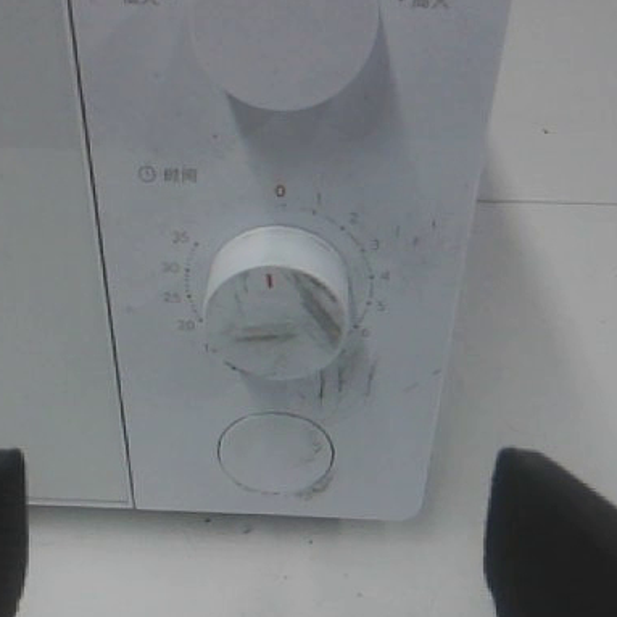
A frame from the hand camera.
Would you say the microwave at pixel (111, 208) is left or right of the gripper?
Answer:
left
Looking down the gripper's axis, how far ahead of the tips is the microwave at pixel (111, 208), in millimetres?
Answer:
97 millimetres
